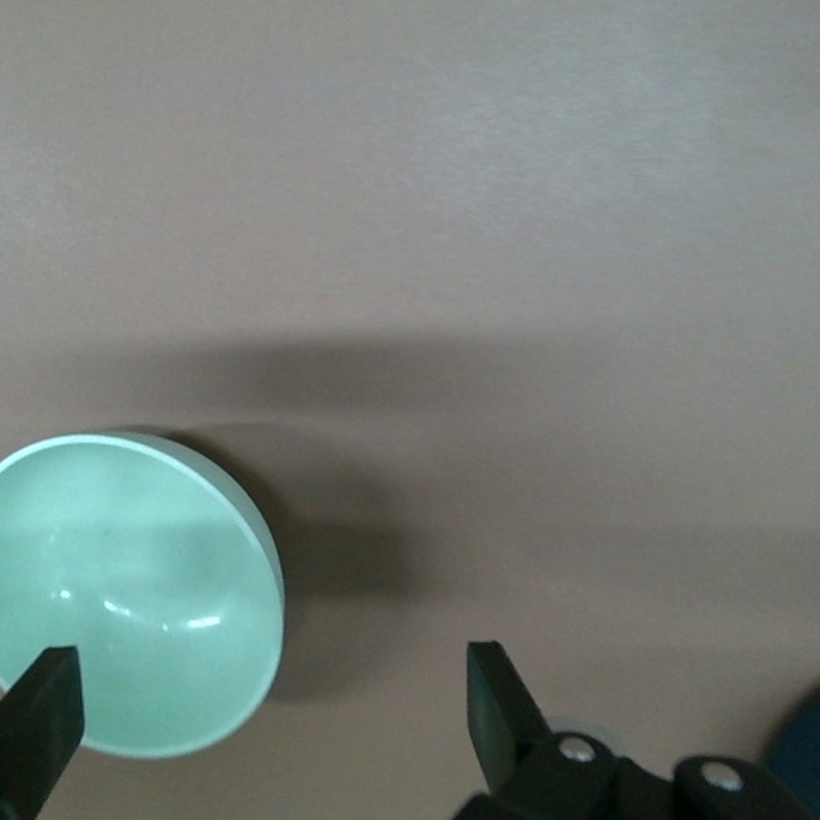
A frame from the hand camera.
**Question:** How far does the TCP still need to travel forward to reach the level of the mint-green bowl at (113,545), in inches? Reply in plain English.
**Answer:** The approach depth from the fingertips to the mint-green bowl is about 5.2 inches.

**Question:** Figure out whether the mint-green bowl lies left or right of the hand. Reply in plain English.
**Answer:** To line up with the mint-green bowl, the gripper must shift left.

